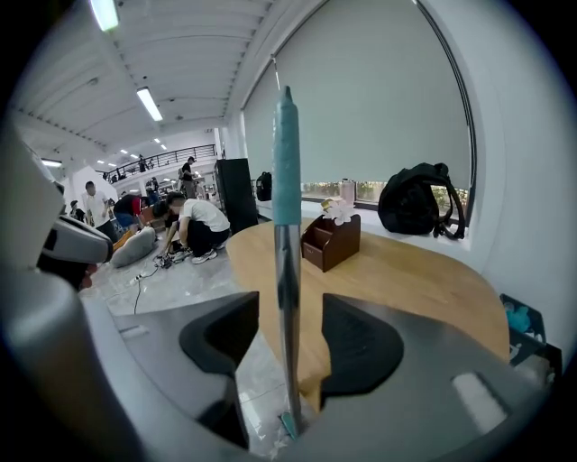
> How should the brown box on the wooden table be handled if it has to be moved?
It should be held by its sturdy sides and kept level so that the white flower and any contents are not disturbed.
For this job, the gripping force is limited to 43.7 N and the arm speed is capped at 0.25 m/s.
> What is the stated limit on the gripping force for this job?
The gripping force is limited to 43.7 N.
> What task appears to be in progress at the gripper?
The gripper appears to be holding or manipulating a long metal-shafted tool with a teal handle.
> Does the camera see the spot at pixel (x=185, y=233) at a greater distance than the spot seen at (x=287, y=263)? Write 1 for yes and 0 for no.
1
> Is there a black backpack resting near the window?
Yes, a black backpack is resting on the ledge by the window.
